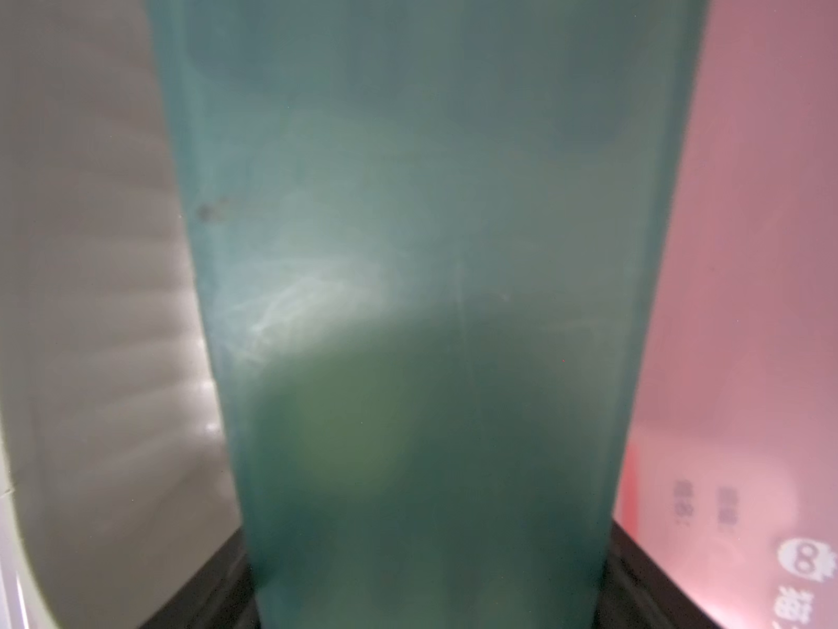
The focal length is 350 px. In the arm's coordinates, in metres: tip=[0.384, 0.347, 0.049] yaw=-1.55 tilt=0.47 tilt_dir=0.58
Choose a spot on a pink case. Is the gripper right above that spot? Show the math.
Pink case: pixel (787, 327)
Going straight down, the gripper lands at: (452, 475)
Error right in the picture ≈ 0.083 m
Error up in the picture ≈ 0.048 m
Picture right, in the arm's axes = (cos(yaw), sin(yaw)) = (cos(-1.55), sin(-1.55)) = (0.021, -1.000)
Picture up, in the arm's axes = (-sin(yaw), cos(yaw)) = (1.000, 0.021)
Move = error right × picture right + error up × picture up = 0.083 × (0.021, -1.000) + 0.048 × (1.000, 0.021) = (0.050, -0.082) m
Goal = tip + move = (0.384, 0.347) + (0.050, -0.082) = (0.434, 0.265) m
Length of the move = √(0.050² + (-0.082)²) = 0.096 m
Lined up (within 0.02 m)? 0.096 ≥ 0.02, so no
